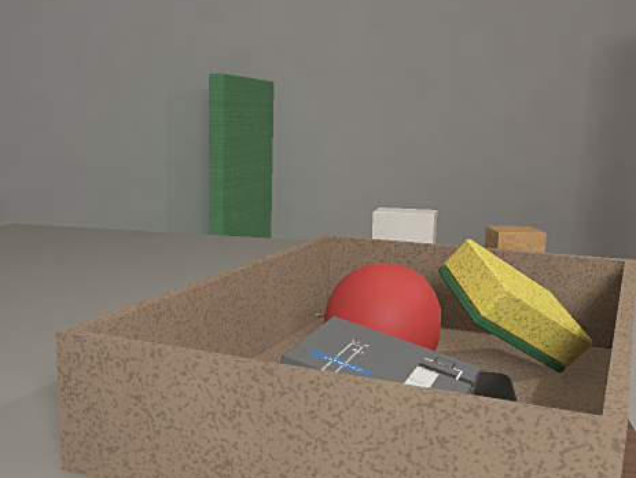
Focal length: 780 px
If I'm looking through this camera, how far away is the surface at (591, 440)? 29.1 centimetres.
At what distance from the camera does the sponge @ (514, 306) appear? 52.7 centimetres.
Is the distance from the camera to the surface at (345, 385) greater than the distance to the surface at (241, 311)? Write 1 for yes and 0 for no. 0
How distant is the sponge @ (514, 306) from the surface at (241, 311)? 18.7 centimetres.
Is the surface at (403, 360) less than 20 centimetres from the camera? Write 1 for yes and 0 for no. 0
